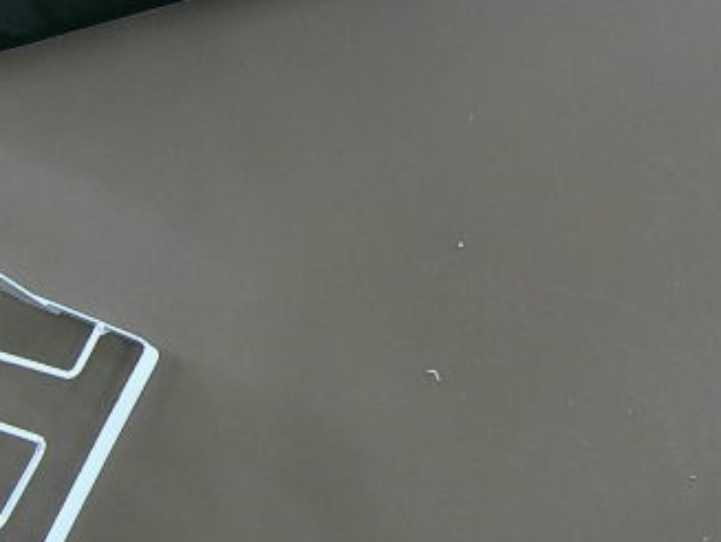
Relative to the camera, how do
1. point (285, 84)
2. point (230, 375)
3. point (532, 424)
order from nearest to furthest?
point (532, 424) → point (230, 375) → point (285, 84)

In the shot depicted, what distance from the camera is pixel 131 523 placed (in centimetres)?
46.4

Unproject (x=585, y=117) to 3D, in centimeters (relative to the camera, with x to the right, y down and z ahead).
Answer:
(11.0, -7.5, 49.2)

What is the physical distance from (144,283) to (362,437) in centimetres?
13.0

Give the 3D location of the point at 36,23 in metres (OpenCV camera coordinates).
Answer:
(-0.164, -0.127, 0.548)

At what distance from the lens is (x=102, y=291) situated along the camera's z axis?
50.3 centimetres

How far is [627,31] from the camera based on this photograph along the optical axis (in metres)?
0.504

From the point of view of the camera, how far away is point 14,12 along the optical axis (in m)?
0.538

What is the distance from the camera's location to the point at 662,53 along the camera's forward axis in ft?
1.630

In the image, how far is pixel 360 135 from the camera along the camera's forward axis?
1.669 ft

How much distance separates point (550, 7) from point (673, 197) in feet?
0.394

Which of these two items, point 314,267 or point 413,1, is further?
point 413,1

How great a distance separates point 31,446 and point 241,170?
0.159 metres

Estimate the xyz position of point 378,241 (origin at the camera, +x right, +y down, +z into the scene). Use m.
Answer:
(0.009, -0.014, 0.489)

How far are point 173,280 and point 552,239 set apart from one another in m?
0.180

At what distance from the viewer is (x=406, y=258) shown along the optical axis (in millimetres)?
483

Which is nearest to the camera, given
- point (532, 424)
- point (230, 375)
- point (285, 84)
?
point (532, 424)

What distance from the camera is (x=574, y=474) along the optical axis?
0.438 m

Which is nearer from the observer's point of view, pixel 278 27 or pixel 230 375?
pixel 230 375

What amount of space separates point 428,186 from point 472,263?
0.045 m

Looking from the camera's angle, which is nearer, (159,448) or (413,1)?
(159,448)

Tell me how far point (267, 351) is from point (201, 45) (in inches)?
6.66

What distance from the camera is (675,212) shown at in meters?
0.469
